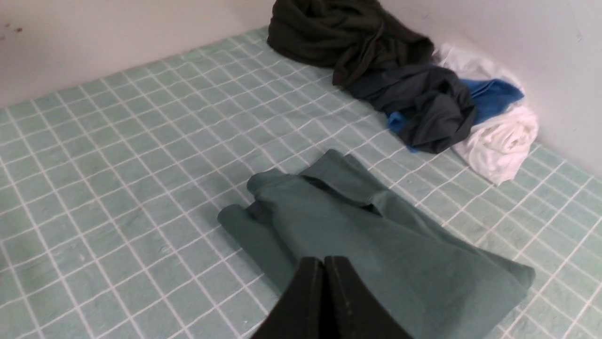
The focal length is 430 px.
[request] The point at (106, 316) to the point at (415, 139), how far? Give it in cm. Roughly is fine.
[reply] 51 centimetres
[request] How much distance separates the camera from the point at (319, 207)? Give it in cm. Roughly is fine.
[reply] 62 centimetres
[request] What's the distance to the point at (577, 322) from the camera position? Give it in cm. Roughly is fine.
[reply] 51 centimetres
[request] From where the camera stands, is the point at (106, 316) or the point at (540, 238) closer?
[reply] the point at (106, 316)
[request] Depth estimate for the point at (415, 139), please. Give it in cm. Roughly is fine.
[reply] 71 centimetres
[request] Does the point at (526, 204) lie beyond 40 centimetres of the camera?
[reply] yes
